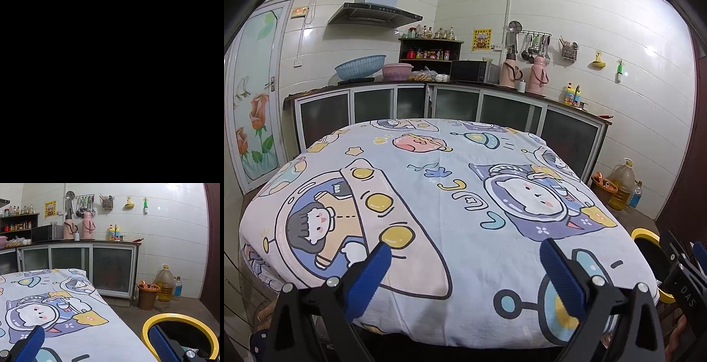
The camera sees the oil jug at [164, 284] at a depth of 1.69m.
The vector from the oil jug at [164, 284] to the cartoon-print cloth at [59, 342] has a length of 1.71m.
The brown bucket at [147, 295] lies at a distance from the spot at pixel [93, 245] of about 0.82m.
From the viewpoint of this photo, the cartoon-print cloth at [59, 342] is 0.21m away.
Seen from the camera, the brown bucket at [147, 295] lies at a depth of 1.41m.
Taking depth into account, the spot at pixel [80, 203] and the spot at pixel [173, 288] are 1.93m apart.
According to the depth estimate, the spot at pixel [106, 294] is 1.51m from the camera.
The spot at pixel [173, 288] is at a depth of 1.74m.
